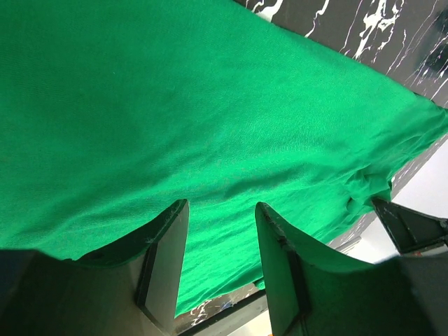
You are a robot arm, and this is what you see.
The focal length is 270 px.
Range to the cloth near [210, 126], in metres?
0.153 m.

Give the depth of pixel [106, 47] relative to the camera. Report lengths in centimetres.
9.8 cm.

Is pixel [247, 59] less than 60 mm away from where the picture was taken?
No.

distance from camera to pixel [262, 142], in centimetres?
19.2 cm.

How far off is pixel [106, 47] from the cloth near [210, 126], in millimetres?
68 mm.

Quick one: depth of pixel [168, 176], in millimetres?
159 mm.

